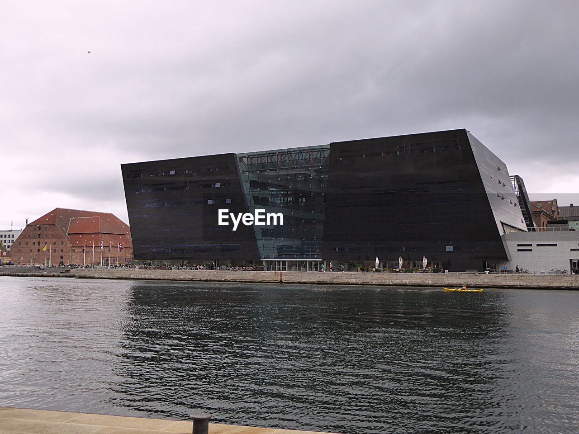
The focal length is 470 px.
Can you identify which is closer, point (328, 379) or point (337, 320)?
point (328, 379)

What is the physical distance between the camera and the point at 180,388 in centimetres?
1587

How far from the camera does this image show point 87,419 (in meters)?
9.44

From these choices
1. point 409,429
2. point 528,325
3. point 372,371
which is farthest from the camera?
point 528,325

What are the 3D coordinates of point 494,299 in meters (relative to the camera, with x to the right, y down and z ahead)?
(22.74, 9.17, 51.78)

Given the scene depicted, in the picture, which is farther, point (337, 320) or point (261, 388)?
point (337, 320)

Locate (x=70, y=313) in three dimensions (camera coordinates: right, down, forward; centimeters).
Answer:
(-1736, 767, 3700)

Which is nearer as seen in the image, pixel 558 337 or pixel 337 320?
pixel 558 337

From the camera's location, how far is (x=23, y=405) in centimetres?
1381

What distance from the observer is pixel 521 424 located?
506 inches

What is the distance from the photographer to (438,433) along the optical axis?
1214 cm

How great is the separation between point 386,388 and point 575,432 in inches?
224

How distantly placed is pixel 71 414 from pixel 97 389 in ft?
21.0

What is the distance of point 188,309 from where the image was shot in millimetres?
40438

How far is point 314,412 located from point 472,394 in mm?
5698

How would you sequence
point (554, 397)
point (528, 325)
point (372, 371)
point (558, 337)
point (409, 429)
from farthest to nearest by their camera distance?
point (528, 325) > point (558, 337) > point (372, 371) > point (554, 397) > point (409, 429)

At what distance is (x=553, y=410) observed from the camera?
46.0 ft

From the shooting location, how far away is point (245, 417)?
13047 mm

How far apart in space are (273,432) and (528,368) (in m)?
14.9

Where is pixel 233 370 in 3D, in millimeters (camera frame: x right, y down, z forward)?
(-2218, 6066, 18359)

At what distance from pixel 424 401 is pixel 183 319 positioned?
22205 mm

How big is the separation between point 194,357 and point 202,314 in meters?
16.1

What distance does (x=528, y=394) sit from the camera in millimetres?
15625
